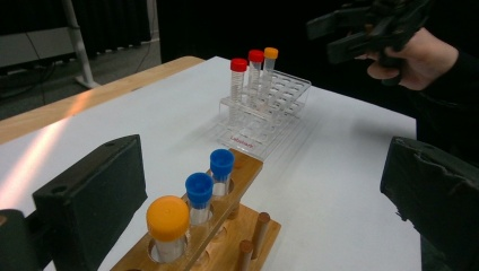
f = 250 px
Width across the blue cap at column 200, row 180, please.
0.014 metres
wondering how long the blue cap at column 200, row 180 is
0.020 metres
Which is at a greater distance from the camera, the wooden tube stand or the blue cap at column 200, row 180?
the wooden tube stand
